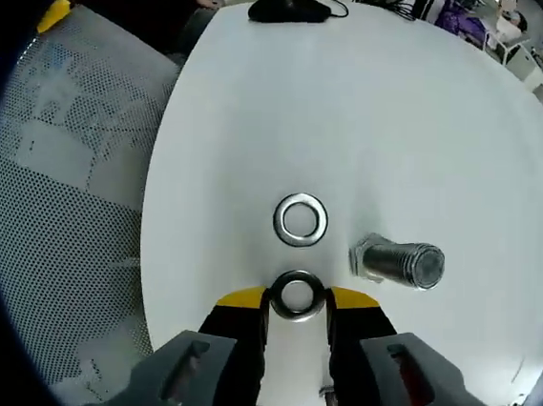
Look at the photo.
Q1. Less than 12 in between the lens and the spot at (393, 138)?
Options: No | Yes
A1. Yes

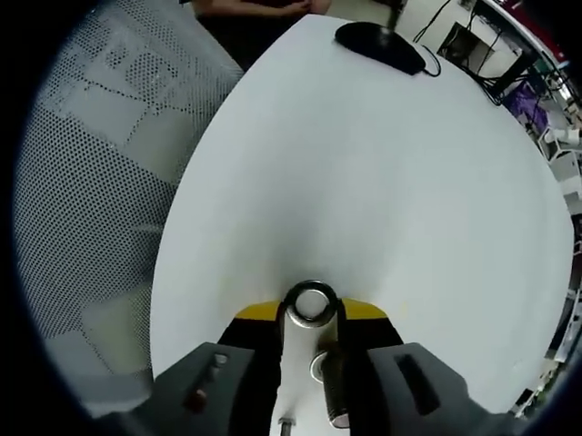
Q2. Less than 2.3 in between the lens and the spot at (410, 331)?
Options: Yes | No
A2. No

